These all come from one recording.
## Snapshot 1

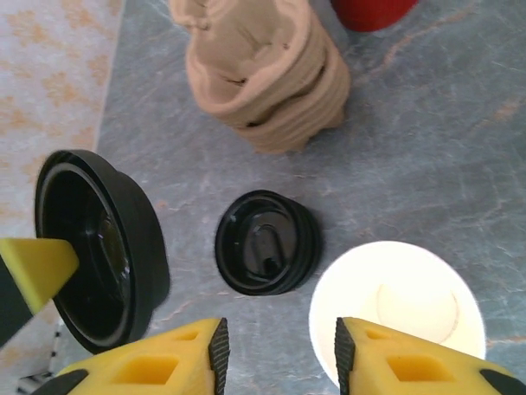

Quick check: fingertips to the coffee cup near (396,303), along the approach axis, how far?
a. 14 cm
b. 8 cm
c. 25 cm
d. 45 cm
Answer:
a. 14 cm
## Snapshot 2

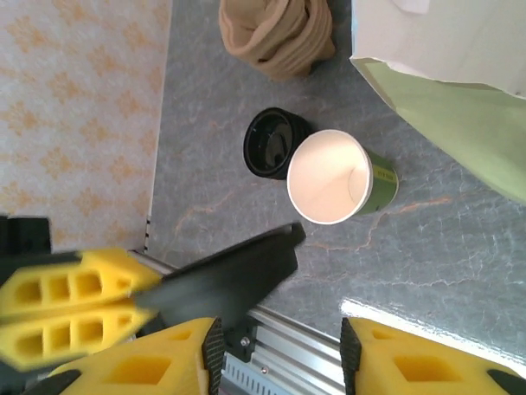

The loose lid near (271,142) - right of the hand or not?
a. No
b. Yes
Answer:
a. No
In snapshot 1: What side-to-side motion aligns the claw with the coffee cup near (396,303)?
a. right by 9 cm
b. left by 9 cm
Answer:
a. right by 9 cm
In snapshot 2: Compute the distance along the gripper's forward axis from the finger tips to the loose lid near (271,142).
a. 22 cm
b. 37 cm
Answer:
b. 37 cm
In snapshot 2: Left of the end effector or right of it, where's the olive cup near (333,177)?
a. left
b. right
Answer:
b. right
